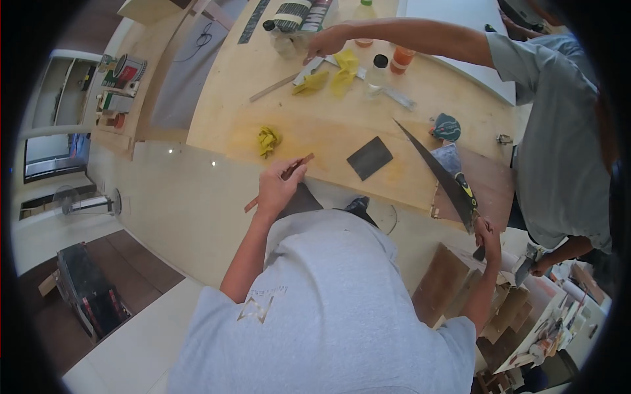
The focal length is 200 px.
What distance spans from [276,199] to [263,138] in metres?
0.227

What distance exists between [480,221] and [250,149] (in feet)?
2.304

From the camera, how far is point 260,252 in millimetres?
414

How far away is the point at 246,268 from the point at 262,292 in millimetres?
141

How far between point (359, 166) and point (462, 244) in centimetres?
130.8

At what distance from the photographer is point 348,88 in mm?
525

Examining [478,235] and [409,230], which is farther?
[409,230]

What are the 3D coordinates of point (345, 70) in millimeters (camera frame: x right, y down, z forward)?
(80, -414, 504)

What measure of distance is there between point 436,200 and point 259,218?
1.589ft

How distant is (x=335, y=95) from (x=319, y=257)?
1.518 ft

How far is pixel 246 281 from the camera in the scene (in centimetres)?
37.5

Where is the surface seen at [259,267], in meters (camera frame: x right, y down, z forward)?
(-0.128, 0.128, 0.407)

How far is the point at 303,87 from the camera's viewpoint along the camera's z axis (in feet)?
1.737

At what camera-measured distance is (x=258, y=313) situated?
21.0 centimetres

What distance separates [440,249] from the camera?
50.53 inches

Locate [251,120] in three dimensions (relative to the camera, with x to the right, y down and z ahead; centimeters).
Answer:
(-21.7, -27.8, 57.8)

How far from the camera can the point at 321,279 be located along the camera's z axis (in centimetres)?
26.9

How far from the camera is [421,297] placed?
4.518ft

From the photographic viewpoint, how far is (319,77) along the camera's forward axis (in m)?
0.515
